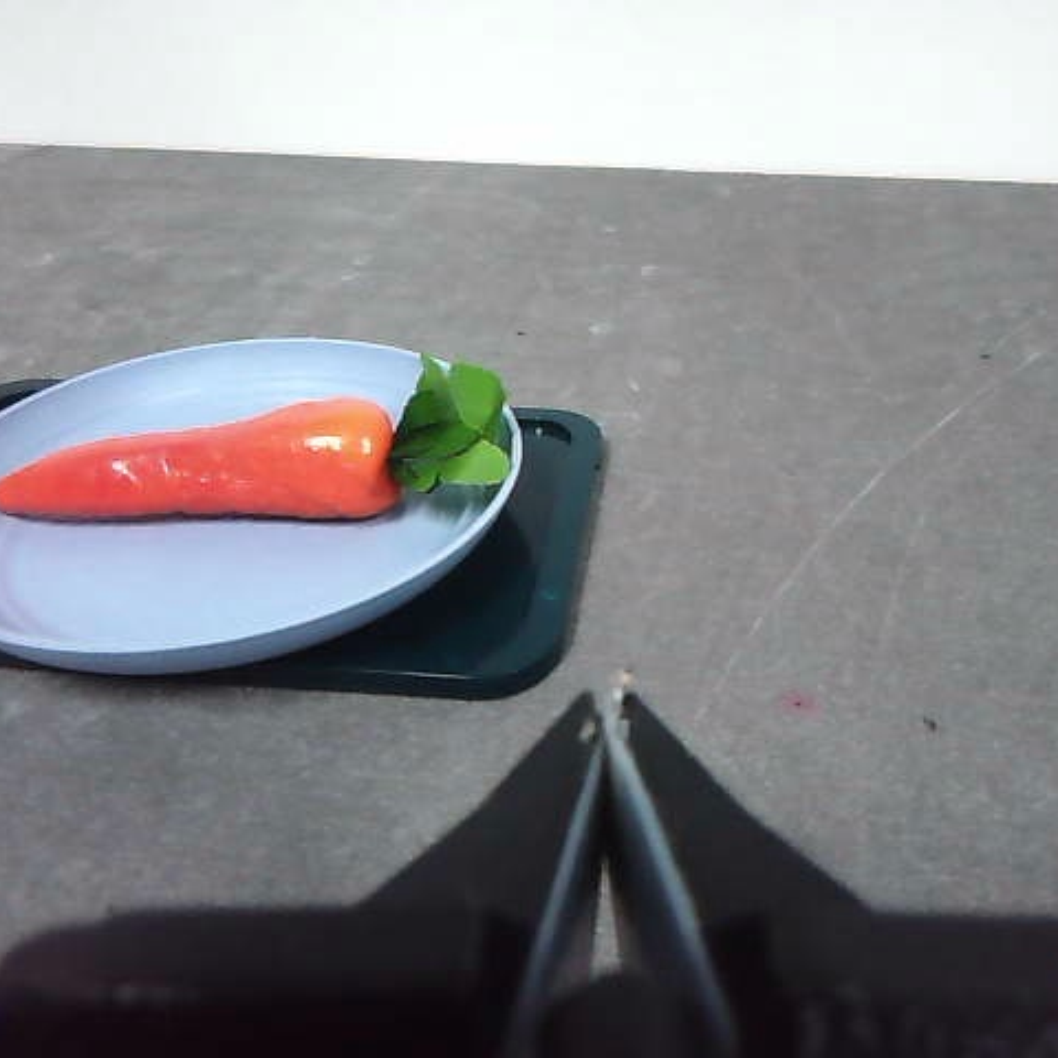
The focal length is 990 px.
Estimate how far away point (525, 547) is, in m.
0.346
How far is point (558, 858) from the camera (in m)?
0.086
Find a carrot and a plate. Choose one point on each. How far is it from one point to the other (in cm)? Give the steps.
Carrot: pixel (203, 463), depth ≈ 33.4 cm
Plate: pixel (173, 598), depth ≈ 31.9 cm
Difference across the image ≈ 4.4 cm
Depth difference = 33.4 - 31.9 = 1.5 cm
Total distance = √(difference across the image² + depth difference²) = √(4.4² + 1.5²) = 4.6 cm
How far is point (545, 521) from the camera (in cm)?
36.0
